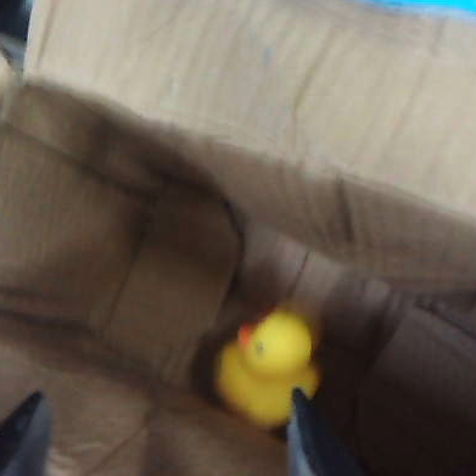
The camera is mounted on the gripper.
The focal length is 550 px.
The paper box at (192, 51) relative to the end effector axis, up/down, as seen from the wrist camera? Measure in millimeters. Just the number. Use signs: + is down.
-28

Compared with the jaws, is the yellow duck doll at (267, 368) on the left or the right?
right

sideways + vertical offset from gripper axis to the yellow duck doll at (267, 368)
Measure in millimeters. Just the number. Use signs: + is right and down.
[25, 105]

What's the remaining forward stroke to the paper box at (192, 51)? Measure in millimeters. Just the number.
101

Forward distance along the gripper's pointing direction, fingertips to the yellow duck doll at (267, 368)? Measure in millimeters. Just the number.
95

